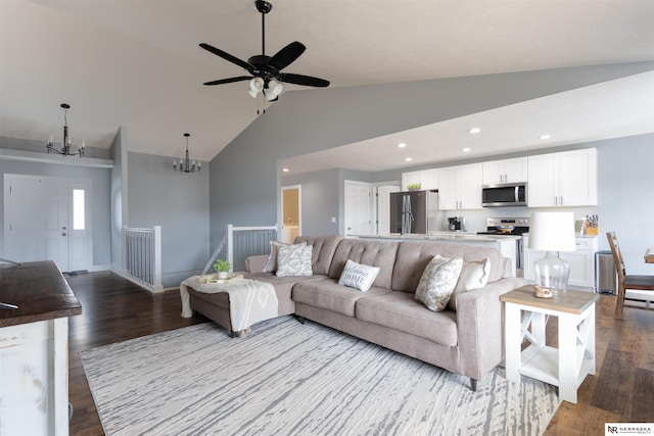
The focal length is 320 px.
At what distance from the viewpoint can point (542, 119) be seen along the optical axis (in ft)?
12.2

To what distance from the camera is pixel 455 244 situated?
2906mm

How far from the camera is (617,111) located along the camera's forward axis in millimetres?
3465

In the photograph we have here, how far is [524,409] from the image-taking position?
1900mm

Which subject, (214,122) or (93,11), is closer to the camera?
(93,11)

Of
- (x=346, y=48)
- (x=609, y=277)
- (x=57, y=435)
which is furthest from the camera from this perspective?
(x=609, y=277)

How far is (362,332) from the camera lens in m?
2.78

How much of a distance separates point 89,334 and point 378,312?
288cm

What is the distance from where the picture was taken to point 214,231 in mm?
8250

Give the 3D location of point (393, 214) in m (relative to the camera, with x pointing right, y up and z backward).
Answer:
(1.38, 0.06, -6.54)

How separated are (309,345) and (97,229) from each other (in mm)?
6520

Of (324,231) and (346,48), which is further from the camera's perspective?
(324,231)

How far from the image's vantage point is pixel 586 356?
2.38m

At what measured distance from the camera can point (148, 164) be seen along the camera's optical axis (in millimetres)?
7348

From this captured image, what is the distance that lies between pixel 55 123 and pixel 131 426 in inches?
246

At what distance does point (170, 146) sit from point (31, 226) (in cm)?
310

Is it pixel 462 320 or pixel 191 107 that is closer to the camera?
pixel 462 320

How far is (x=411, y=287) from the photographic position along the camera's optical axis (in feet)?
9.79

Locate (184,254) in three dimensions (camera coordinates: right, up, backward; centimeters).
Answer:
(-355, -92, -789)

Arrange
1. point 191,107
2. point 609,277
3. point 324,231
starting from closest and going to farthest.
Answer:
point 609,277, point 191,107, point 324,231

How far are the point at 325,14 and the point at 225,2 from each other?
85 cm

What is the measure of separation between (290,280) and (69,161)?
5.83 meters

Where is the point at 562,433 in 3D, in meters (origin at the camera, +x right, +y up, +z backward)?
(1.26, -1.15, -1.69)
